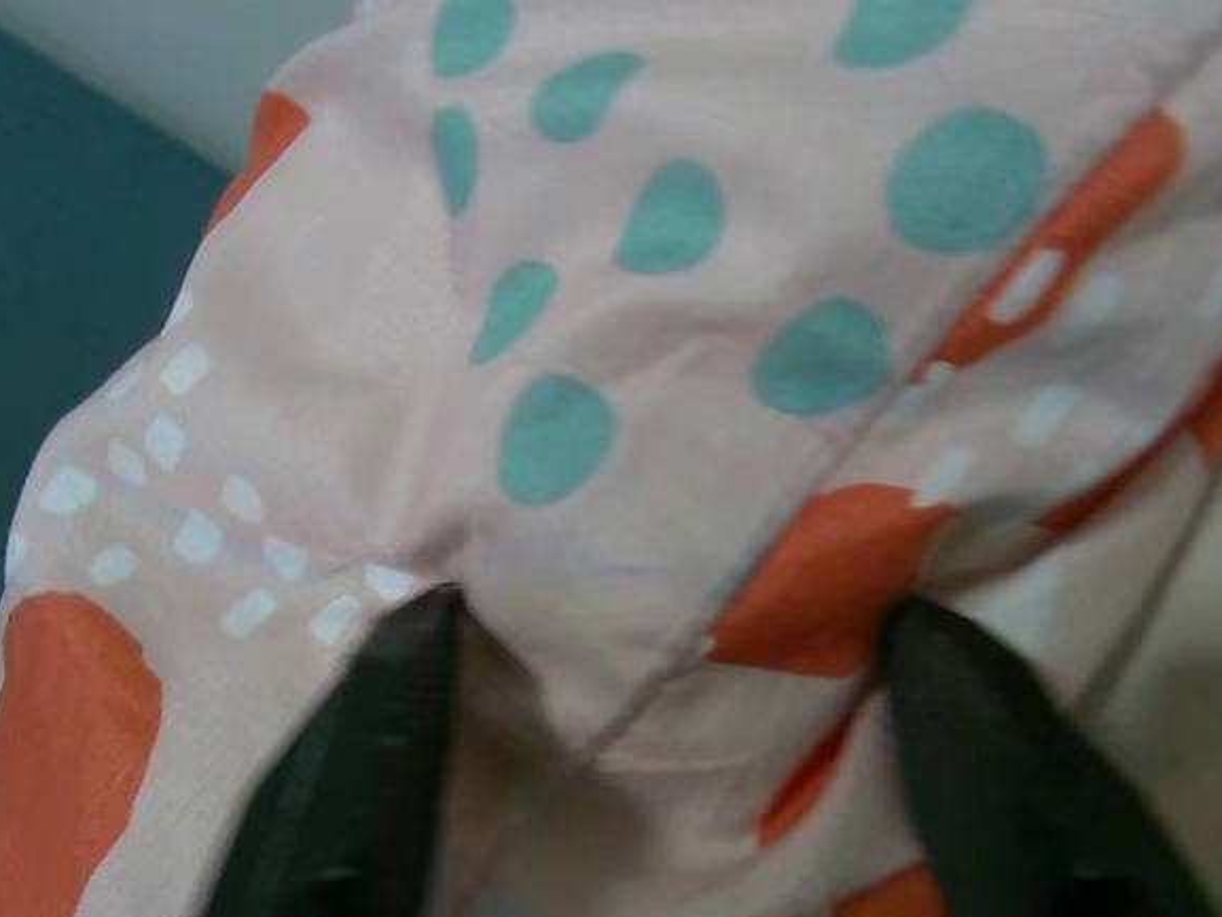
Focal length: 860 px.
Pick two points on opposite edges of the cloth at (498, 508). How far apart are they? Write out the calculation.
Physical size ≈ 16.7 cm
Opposite edges: (22, 508), (1197, 508)
Apparent size = 1197 − 22 = 1175 px
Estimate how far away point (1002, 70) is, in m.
0.08
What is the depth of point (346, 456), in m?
0.12
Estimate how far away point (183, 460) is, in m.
0.13
